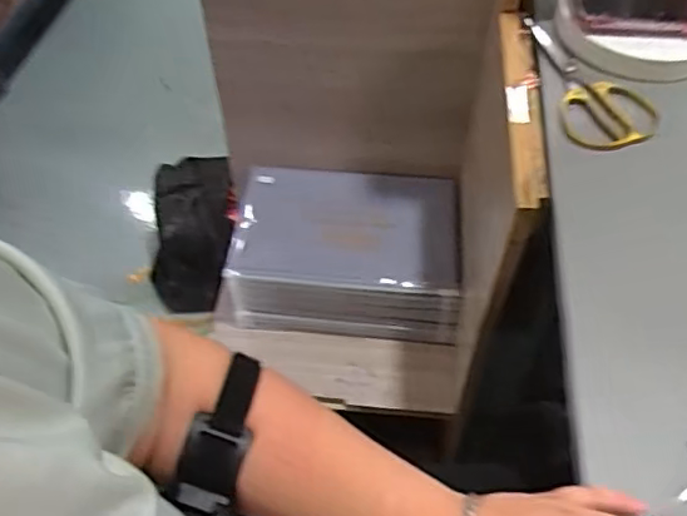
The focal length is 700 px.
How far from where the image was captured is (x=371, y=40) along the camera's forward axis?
83.7 centimetres

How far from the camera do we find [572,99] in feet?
2.109

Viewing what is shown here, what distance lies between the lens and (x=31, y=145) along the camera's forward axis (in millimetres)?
1690

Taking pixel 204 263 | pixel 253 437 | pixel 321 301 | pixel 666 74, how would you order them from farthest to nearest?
pixel 204 263 → pixel 321 301 → pixel 666 74 → pixel 253 437

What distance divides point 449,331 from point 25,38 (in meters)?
1.448

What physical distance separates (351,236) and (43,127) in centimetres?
112.7

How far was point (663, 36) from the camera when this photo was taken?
652 millimetres

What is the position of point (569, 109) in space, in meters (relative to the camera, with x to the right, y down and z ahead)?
(0.206, -0.135, 0.640)

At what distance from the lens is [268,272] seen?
895mm

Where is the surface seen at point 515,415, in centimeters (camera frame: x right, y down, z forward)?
(25.2, 23.0, 102.6)

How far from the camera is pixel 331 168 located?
100.2cm

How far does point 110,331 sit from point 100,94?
158.4cm

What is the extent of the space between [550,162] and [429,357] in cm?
41.4

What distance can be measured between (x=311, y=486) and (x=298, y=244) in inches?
21.89

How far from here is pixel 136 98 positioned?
1.751m

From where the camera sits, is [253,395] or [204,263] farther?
[204,263]

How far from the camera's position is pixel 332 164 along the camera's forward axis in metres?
0.996

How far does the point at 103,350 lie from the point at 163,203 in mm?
1003

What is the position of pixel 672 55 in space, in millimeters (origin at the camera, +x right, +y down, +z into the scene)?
(307, -189, 655)

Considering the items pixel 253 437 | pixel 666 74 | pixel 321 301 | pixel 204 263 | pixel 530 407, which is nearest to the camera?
pixel 253 437

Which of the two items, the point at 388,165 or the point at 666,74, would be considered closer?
the point at 666,74

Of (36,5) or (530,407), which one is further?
(36,5)

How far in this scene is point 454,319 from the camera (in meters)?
0.919
